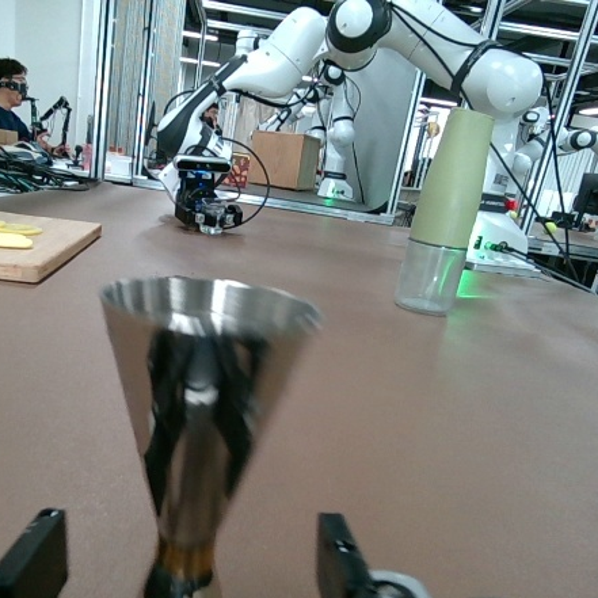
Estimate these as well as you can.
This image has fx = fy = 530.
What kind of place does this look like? A robotics lab or workshop
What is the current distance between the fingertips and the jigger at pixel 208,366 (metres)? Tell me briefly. The Euclidean distance from the gripper fingertips to the jigger at pixel 208,366 is 0.074 m.
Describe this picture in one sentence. A shiny metal cone-shaped cup is held up close to the camera over a brown table, with a green-topped bottle-like grinder, a white robot arm and a wooden board behind it.
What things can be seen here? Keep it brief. Metal cone-shaped cup, green and clear grinder, white robot arms, wooden board, cardboard box, cables, a person
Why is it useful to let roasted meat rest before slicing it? Resting helps the meat keep more of its juices when it is cut.
